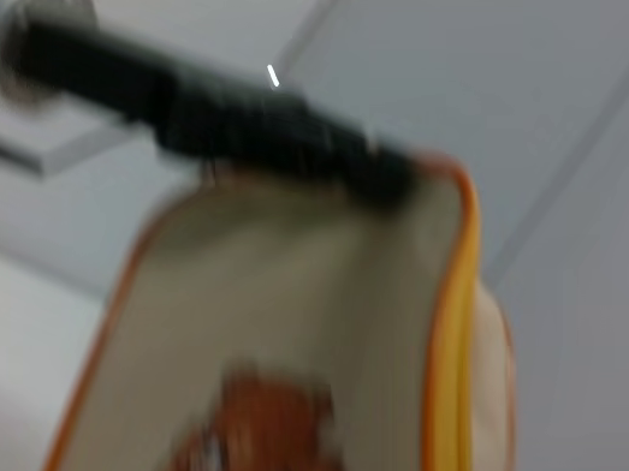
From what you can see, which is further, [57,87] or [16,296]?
[16,296]

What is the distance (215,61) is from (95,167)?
0.19 metres

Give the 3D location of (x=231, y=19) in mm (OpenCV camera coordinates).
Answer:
(-97, -251, 856)

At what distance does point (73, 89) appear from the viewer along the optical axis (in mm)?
283

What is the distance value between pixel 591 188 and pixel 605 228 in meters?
0.04

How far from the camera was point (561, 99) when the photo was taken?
67.1 cm

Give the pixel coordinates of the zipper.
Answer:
(449, 359)

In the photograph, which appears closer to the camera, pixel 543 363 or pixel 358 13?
pixel 543 363

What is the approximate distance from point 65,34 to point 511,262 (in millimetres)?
444

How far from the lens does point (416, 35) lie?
0.81 m

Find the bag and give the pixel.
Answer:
[270,323]

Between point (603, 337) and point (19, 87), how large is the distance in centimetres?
45.0

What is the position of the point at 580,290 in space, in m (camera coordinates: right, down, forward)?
(0.210, 0.043, 0.583)

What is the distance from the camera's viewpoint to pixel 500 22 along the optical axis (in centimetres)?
74.9

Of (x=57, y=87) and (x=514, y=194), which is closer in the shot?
(x=57, y=87)

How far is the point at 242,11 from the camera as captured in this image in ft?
2.82

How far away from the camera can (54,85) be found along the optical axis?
0.28m

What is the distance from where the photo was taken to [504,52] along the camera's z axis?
728 mm

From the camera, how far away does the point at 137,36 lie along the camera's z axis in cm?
79.6
